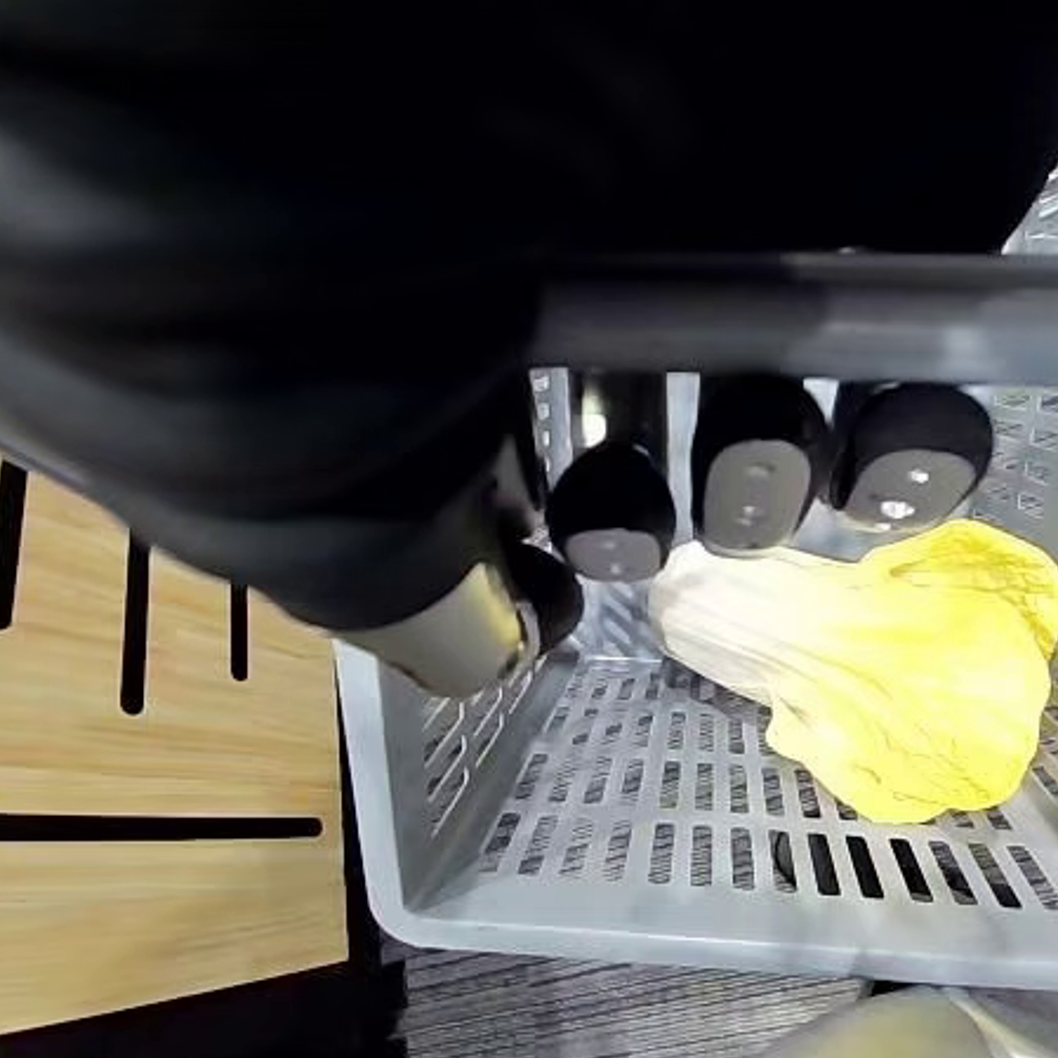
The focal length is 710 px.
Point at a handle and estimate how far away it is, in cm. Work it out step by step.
Position in the image: (934, 319)
Edge pixels: (957, 380), (963, 258)
Apparent size = √((963 − 957)² + (380 − 258)²) = 122 px
Physical size ≈ 1.1 cm
Depth = focal length × physical size ÷ apparent size = 710 × 1.1 ÷ 122 = 6.4 cm
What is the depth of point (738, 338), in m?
0.070
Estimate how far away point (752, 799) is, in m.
0.298
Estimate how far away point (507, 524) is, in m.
0.085
